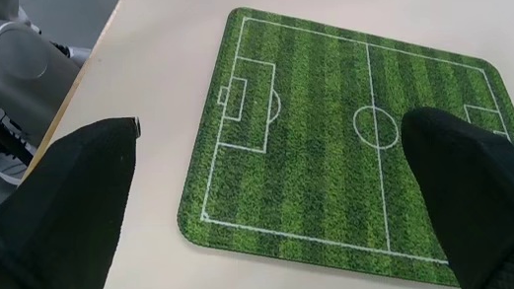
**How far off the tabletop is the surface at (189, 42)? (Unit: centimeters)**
0.0 cm

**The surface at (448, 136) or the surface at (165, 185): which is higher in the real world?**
the surface at (448, 136)

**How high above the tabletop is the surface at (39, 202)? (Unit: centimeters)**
13.5 cm

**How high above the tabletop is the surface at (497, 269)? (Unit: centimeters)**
13.6 cm

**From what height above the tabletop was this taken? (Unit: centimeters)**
20.0 cm

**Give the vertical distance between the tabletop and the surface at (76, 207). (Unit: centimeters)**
12.9 cm

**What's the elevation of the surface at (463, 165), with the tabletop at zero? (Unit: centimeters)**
14.0 cm

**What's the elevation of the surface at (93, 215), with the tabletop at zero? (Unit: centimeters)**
12.3 cm

